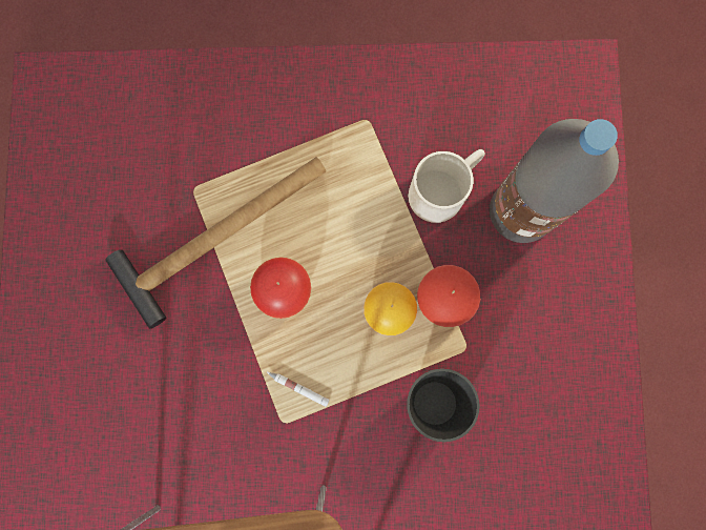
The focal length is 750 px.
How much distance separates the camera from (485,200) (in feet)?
3.349

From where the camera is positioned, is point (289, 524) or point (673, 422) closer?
point (289, 524)

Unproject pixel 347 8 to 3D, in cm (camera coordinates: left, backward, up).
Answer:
(1.6, -199.9, 68.1)

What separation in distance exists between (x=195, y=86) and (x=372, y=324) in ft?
1.368

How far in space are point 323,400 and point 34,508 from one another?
0.400 meters

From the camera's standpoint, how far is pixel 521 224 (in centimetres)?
92.6

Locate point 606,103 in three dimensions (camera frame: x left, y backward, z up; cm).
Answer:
(-34.5, -104.4, 22.0)

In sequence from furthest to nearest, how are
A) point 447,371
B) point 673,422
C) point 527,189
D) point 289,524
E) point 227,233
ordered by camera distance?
point 673,422 → point 227,233 → point 447,371 → point 527,189 → point 289,524

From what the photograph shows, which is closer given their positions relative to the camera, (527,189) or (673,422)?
(527,189)

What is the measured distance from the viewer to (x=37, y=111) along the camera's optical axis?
40.70 inches

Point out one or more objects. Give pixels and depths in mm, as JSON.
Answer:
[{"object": "bottle", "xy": [556, 179], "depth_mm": 770}, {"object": "pen", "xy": [299, 388], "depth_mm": 967}, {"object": "cup", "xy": [442, 405], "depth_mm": 974}, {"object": "mug", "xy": [442, 184], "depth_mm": 1019}]

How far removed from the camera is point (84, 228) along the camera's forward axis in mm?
1008

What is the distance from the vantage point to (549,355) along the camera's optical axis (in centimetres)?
98.9

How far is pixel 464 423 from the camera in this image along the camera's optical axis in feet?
2.998

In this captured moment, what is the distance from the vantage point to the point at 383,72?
3.437 ft

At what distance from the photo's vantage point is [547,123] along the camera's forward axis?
1038 millimetres

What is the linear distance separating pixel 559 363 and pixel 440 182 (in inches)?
11.13

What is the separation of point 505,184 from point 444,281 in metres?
0.138
